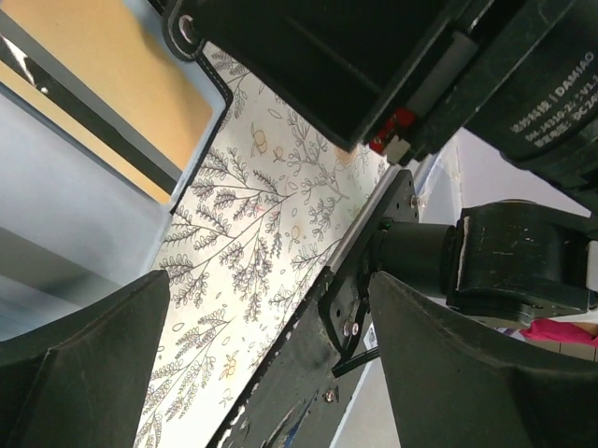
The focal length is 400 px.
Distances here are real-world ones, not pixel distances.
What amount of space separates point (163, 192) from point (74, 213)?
4.2 cm

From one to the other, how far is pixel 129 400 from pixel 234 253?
0.121m

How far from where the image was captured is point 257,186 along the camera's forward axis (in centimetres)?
23.7

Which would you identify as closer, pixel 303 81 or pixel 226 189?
pixel 303 81

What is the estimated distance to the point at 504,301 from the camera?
0.284 m

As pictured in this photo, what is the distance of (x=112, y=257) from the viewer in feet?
0.490

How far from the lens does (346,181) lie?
0.328 metres

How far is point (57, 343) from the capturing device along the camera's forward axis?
0.253 feet

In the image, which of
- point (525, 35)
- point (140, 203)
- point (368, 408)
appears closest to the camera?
point (525, 35)

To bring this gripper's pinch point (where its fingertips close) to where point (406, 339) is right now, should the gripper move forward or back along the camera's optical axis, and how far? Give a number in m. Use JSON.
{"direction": "back", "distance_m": 0.038}

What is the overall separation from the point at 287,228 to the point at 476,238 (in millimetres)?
141

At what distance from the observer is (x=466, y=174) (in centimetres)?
63.3

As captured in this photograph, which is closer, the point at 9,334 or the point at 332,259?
the point at 9,334

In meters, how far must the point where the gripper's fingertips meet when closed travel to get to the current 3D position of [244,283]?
0.086

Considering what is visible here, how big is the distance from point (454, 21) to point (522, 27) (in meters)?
0.019

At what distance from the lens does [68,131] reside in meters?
0.134

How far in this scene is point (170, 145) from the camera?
0.573ft

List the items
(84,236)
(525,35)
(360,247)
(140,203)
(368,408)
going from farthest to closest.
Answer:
(368,408) → (360,247) → (140,203) → (84,236) → (525,35)

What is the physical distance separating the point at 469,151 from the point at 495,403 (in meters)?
0.605

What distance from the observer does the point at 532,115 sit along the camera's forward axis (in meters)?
0.137

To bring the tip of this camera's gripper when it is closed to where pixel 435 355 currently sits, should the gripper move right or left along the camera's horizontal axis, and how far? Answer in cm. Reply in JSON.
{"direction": "right", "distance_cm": 4.1}

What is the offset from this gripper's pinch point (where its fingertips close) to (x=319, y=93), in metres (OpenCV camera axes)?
(0.018, -0.069, 0.001)

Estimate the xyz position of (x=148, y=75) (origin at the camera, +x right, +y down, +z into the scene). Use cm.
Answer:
(-6.3, -6.2, 16.4)

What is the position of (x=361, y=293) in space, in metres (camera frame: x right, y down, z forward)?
(0.051, 0.058, 0.337)

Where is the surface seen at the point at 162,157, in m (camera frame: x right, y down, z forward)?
(-0.059, -0.029, 0.170)

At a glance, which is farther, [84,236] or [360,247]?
[360,247]
